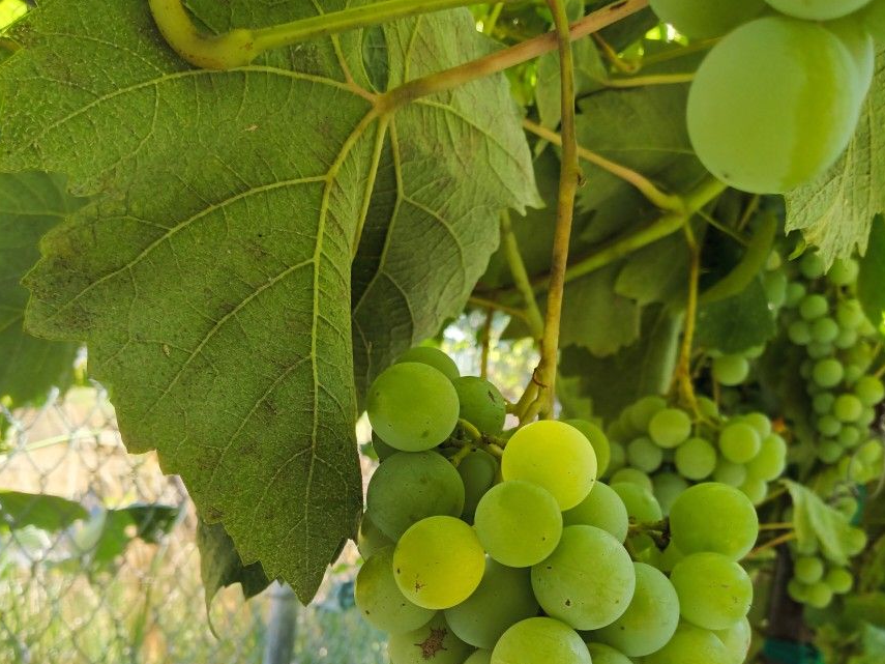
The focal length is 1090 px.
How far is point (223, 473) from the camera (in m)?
0.202
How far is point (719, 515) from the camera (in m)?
0.230
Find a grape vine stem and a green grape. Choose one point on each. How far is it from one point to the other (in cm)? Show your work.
Grape vine stem: at (562, 220), depth ≈ 22.1 cm
Green grape: at (774, 105), depth ≈ 13.3 cm
Gap in the image plane ≈ 2.0 cm
Depth gap = 22.1 - 13.3 = 8.8 cm
Total distance = √(gap in the image plane² + depth gap²) = √(2.0² + 8.8²) = 9.0 cm
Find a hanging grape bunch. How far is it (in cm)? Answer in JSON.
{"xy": [541, 592], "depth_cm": 20.2}
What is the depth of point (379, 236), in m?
0.263
